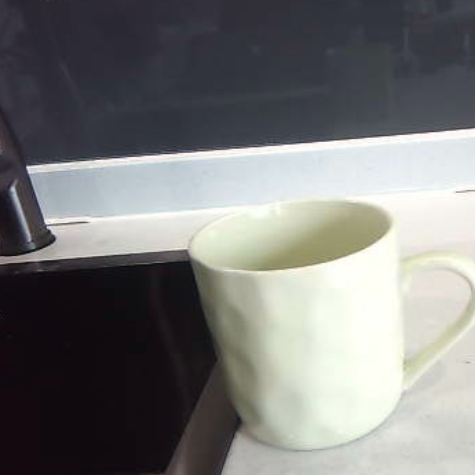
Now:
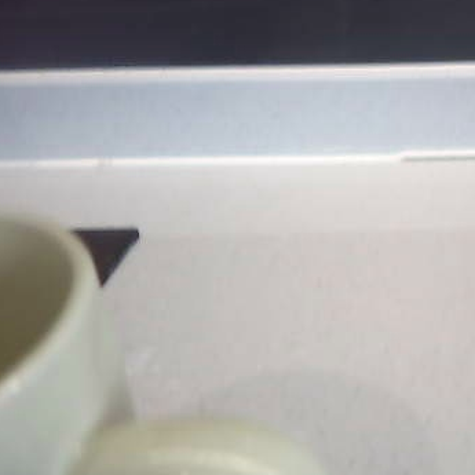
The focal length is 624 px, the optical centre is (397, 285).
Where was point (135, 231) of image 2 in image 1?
hidden
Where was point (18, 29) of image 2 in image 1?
[197, 123]
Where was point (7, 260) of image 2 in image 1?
[320, 225]
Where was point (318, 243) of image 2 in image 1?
[411, 244]
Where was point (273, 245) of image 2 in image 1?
hidden
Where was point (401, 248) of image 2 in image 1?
[464, 243]
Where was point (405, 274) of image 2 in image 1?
[470, 257]
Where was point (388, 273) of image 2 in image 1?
[459, 256]
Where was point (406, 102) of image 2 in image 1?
[456, 154]
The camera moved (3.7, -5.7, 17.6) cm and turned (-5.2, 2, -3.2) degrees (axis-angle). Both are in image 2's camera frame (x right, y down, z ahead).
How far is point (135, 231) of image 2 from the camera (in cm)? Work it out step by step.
Same point in image 1: hidden, so can't triangulate
Estimated depth ≈ 33.0 cm
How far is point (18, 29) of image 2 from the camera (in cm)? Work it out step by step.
Same point in image 1: (197, 123)
Lens distortion: small
Without the rotation = (197, 123) rotated by (5.2, -2, 3.2) degrees = (178, 46)
Shift in x = 178 - 18 = 160 px
Pixels from centre = 178 - 397 = -219 px
Depth = (focal length × move right - pixels from centre × move ahead) / shift = (624 × 3.7 - (-219) × 17.6) / 160 = (2308.8 - (-3854.4)) / 160 = 6163.2 / 160 = 38.5 cm
